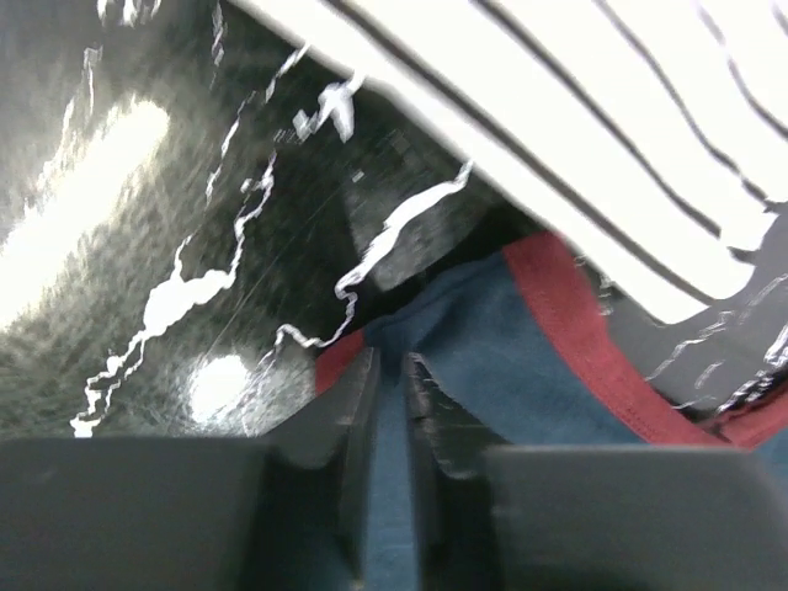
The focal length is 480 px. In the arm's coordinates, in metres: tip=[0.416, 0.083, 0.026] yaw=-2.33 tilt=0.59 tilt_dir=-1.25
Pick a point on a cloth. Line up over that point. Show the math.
Cloth: pixel (494, 356)
Going straight down, the gripper lands at: (385, 354)
Offset right in the image ~ 0.038 m
Offset up in the image ~ -0.005 m
Image right, in the arm's axes = (cos(yaw), sin(yaw)) = (cos(-2.33), sin(-2.33)) = (-0.688, -0.725)
Image up, in the arm's axes = (-sin(yaw), cos(yaw)) = (0.725, -0.688)
Move = offset right * image right + offset up * image up = 0.038 * (-0.688, -0.725) + (-0.005) * (0.725, -0.688) = (-0.030, -0.024) m
Target = tip + move = (0.416, 0.083) + (-0.030, -0.024) = (0.386, 0.059) m
Distance to move = sqrt((-0.030)**2 + (-0.024)**2) = 0.038 m
Lined up to begin with (within 0.02 m)? 0.038 >= 0.02, so no
